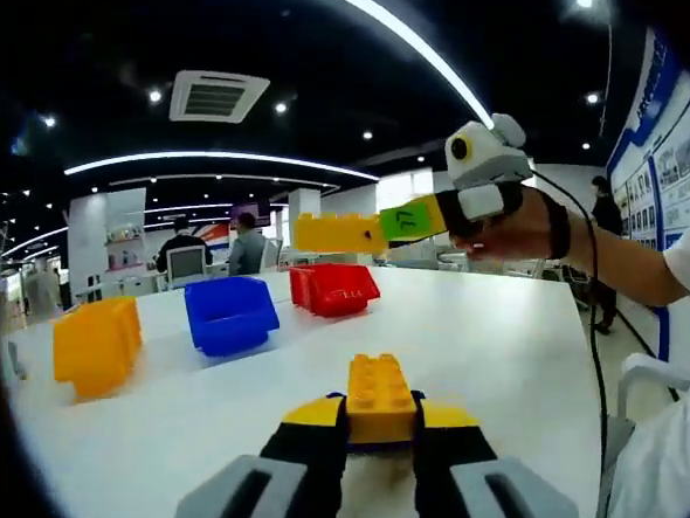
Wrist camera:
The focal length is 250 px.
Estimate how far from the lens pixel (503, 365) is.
Approx. 19.3 centimetres
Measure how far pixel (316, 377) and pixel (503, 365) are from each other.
Approx. 18.8 centimetres
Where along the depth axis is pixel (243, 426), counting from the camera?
Approx. 13.9 centimetres
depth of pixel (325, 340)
Approx. 30.5 centimetres
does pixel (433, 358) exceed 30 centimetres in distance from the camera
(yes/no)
No
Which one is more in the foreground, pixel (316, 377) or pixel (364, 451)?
Pixel (364, 451)
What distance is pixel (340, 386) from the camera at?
Approx. 19.5 centimetres
